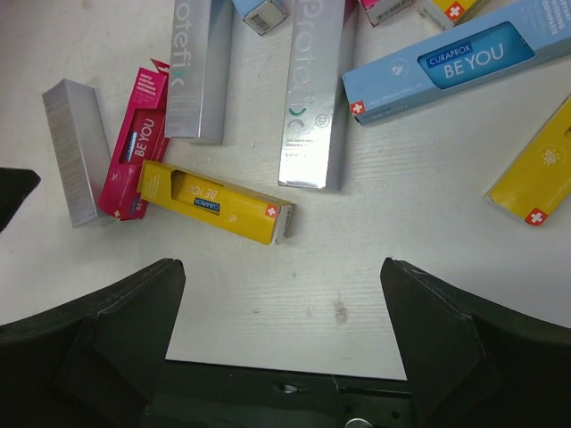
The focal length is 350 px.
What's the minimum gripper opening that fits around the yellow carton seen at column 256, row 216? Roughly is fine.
4 cm
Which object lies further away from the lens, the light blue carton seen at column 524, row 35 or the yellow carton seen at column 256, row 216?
the yellow carton
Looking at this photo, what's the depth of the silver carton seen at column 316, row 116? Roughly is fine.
28 cm
